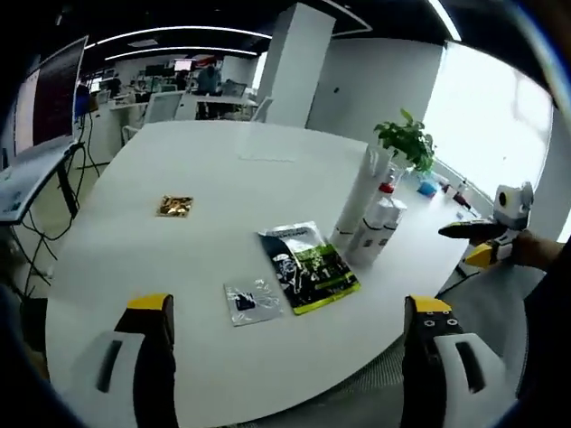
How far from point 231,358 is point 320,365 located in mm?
99

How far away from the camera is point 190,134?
693mm

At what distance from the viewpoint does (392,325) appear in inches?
8.49

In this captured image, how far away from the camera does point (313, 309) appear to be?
225mm

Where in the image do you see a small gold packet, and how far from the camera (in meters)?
(175,206), 0.322 meters

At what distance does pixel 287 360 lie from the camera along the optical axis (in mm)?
165

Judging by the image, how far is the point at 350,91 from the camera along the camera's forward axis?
2.68 m

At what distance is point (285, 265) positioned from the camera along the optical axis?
0.27 metres

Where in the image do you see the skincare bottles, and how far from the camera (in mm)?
(370, 220), 259 mm

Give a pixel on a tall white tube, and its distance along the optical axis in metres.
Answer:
[356,197], 0.280 metres

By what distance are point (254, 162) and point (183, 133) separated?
42.1 cm

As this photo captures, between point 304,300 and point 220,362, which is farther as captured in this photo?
point 304,300

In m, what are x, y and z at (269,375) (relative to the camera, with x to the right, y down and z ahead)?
(-0.018, 0.169, 0.147)

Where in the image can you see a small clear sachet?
(251, 302)

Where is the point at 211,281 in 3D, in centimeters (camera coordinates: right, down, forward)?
(-9.7, 8.8, 22.7)

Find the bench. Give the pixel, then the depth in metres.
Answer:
[178,150], 0.532 metres

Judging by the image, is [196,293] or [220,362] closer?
[220,362]

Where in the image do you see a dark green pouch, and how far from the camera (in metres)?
(309,265), 0.280 metres

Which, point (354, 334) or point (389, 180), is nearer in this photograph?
point (354, 334)

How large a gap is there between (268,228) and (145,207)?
247mm

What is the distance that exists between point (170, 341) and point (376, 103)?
3215 mm

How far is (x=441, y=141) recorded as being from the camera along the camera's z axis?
5.444 feet

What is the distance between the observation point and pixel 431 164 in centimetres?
88.5
